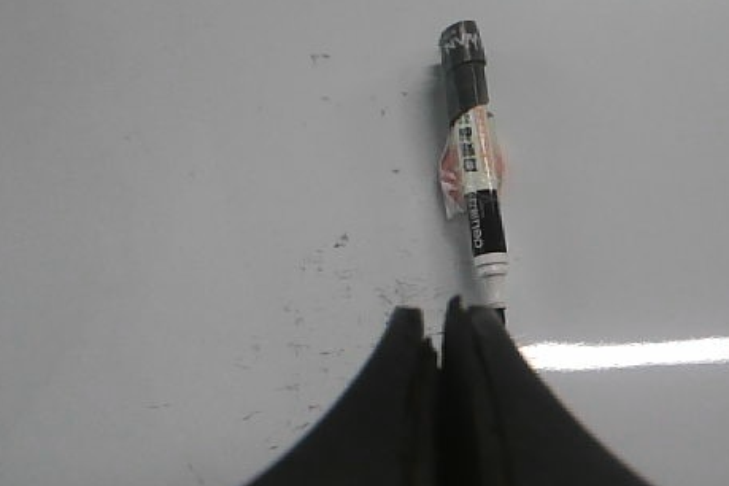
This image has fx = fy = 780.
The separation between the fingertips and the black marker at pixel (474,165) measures 225 mm.
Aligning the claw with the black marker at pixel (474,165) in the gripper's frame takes 15 mm right and 37 mm down.
